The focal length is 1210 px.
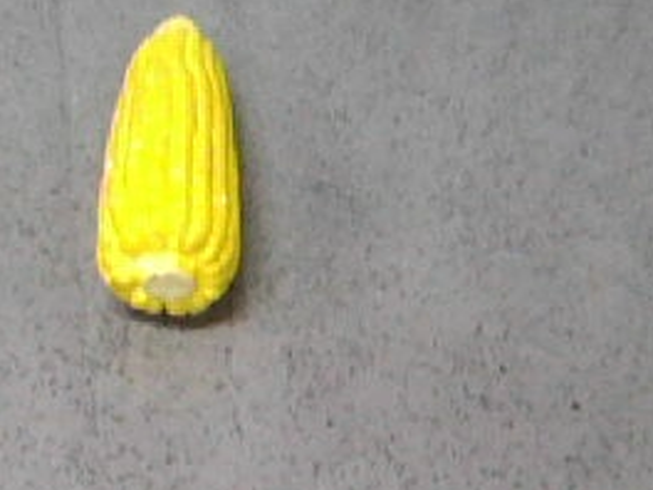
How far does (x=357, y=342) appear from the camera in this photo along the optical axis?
0.435 metres

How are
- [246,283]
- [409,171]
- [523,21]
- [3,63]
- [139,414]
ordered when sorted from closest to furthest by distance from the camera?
[139,414] → [246,283] → [409,171] → [3,63] → [523,21]

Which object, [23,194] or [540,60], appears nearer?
[23,194]

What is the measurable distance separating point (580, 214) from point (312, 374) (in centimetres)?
14.6

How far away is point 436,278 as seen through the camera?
1.528ft

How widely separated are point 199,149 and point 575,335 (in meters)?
0.151

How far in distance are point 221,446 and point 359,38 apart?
272 mm

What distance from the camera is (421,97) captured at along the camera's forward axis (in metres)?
0.564

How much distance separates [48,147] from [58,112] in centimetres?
2.7

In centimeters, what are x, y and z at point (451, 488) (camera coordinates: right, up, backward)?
(3.9, -7.7, -38.6)

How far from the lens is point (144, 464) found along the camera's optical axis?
0.382 metres

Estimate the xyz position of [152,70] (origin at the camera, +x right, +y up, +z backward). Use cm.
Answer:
(-7.1, 7.1, -49.5)

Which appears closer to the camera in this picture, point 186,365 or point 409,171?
point 186,365

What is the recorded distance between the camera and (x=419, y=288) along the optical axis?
0.461m

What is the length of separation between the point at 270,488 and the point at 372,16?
0.309m

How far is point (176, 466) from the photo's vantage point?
38.3 centimetres

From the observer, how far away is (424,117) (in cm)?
55.2

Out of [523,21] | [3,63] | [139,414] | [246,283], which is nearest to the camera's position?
[139,414]

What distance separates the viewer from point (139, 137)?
45.3 centimetres

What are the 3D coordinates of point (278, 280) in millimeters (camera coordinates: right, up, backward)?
(-18, -13, -458)

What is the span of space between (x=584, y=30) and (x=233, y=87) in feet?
0.587

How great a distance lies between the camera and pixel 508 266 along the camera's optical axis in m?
0.476

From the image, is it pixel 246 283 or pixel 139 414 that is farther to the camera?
pixel 246 283
